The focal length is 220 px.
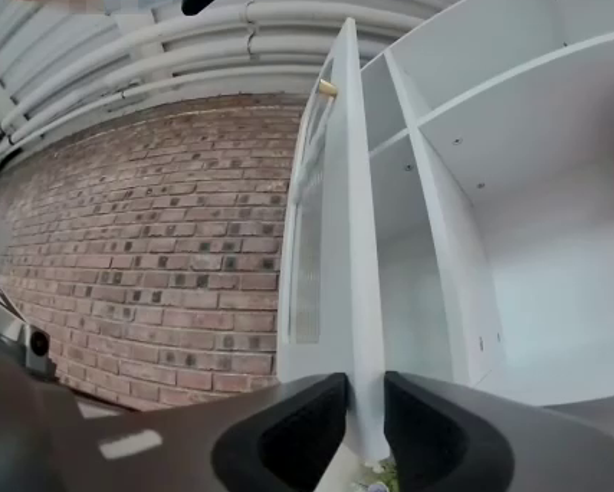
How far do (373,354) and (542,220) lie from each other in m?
0.397

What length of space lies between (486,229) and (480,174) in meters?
0.109

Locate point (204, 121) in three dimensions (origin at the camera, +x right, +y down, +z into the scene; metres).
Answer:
(-0.536, -0.619, 1.032)

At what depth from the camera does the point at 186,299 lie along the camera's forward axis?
658 mm

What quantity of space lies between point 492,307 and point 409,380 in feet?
0.902

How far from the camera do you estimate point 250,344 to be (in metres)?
0.590

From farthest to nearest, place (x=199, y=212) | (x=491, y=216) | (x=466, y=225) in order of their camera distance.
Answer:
(x=199, y=212)
(x=491, y=216)
(x=466, y=225)

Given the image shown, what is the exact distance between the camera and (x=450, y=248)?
17.0 centimetres

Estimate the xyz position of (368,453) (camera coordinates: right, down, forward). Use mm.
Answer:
(26, 111, 84)

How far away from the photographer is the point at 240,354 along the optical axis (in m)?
0.580

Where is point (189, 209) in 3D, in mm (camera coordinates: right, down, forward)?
(-438, -136, 798)

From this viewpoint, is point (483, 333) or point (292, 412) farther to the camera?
point (483, 333)

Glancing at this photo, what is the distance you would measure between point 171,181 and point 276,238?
1.782 ft

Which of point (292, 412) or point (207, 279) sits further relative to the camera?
point (207, 279)

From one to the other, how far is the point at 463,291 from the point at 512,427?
0.156m

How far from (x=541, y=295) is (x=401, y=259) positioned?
0.299 metres

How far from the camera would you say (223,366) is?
1.869 ft

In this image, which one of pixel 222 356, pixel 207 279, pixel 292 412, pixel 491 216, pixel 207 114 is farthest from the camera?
pixel 207 114

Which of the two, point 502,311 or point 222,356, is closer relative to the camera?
point 502,311

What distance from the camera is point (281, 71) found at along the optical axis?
977 millimetres

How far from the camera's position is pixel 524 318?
22.8 cm

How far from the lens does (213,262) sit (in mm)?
702

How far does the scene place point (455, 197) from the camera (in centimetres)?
25.1
